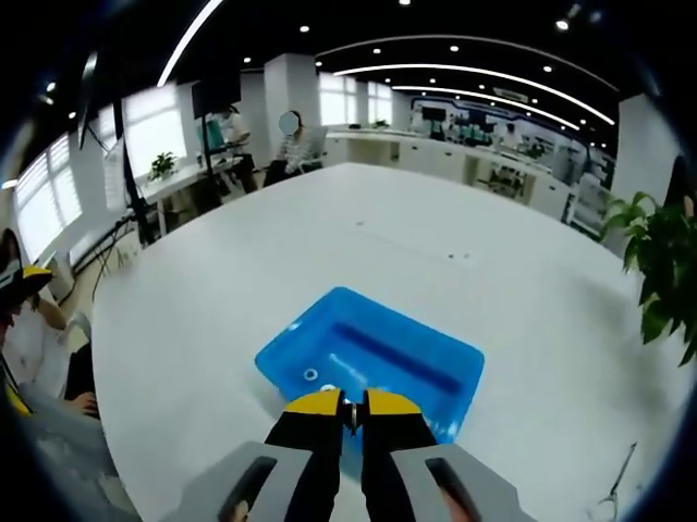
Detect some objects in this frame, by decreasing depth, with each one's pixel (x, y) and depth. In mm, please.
1. black monitor: [435, 114], 3888 mm
2. black monitor: [476, 116], 3547 mm
3. white desk: [457, 163], 1995 mm
4. white office chair: [318, 135], 1947 mm
5. blue plastic tray: [347, 340], 251 mm

